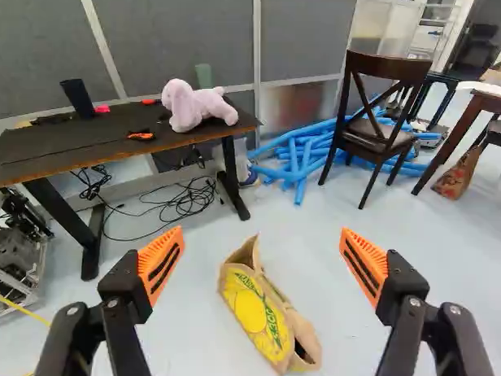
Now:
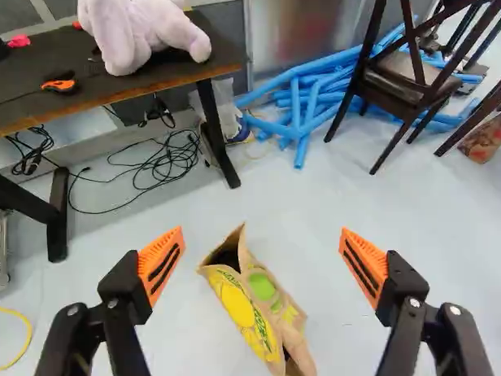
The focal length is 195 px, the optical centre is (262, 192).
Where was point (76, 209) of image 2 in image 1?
[108, 237]
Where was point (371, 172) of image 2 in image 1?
[359, 207]
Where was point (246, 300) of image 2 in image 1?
[259, 300]
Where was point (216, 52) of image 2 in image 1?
[240, 120]
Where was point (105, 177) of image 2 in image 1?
[136, 212]
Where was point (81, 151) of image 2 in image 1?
[119, 191]
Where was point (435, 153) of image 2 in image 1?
[412, 192]
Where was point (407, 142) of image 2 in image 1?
[387, 184]
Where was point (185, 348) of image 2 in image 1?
[200, 358]
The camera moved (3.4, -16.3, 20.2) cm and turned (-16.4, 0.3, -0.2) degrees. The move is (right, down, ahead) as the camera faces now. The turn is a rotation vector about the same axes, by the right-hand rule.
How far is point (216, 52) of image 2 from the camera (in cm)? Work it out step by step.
Match in image 1: (240, 120)
Lens distortion: small
Without the rotation = (240, 120) rotated by (16.4, -0.3, 0.2) degrees = (236, 47)
Parallax in x = 236 - 216 = 20 px
Pixels from centre = 236 - 262 = -26 px
Depth = (focal length * move right - pixels from centre * move ahead) / parallax = (195 * 3.4 - (-26) * 20.2) / 20 = (663 - (-525.2)) / 20 = 1188.2 / 20 = 59.4 cm
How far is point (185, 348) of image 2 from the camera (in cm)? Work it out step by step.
Match in image 1: (200, 358)
Lens distortion: small
Without the rotation = (200, 358) rotated by (16.4, -0.3, 0.2) degrees = (209, 279)
Parallax in y = 279 - 348 = -69 px
Pixels from centre = 279 - 192 = 87 px
Depth = (focal length * move down - pixels from centre * move ahead) / parallax = (195 * (-16.3) - 87 * 20.2) / (-69) = (-3178.5 - 1757.4) / (-69) = -4935.9 / (-69) = 71.5 cm
